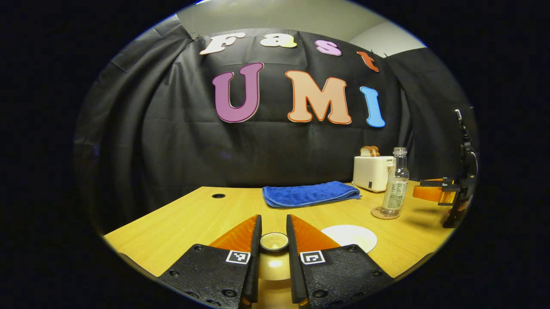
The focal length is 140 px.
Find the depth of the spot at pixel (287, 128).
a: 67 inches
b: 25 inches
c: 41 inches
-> b
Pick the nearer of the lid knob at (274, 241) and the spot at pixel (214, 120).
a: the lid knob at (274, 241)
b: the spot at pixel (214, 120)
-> a
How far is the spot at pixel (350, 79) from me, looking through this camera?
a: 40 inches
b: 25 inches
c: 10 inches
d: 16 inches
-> b
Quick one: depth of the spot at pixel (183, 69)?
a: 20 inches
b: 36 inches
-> a
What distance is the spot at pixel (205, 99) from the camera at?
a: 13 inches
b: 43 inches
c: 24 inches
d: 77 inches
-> c
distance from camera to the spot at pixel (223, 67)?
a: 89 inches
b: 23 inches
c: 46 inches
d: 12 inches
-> b
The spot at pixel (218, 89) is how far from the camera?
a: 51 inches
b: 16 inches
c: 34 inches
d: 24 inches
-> d
